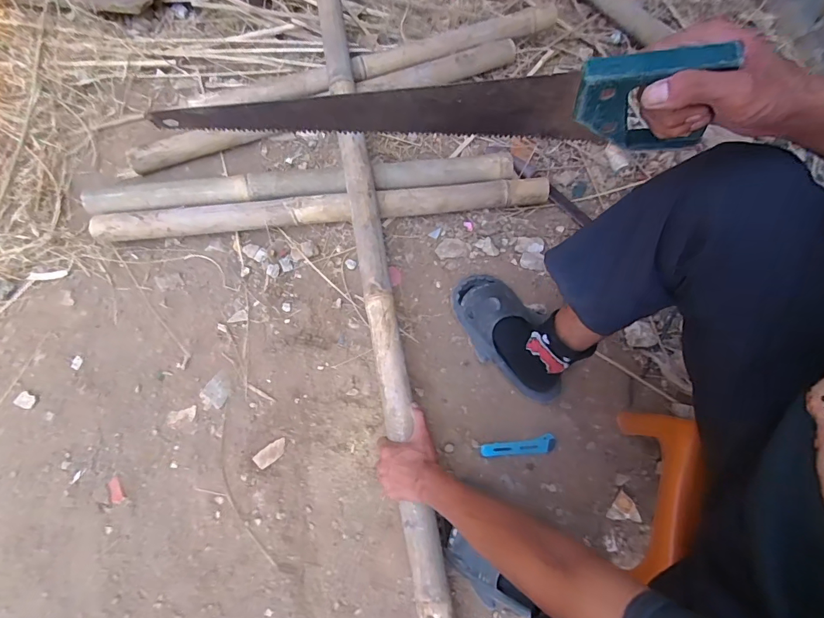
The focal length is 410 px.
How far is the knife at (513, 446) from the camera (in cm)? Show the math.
Edge pixels: (480, 454), (555, 442)
Physical size across the line of sight ≈ 14.7 cm
Size in pixels = √((555 − 480)² + (454 − 442)²) = 76 px
Distance = focal length × physical size / size in pixels = 410 × 14.7 / 76 = 79.3 cm
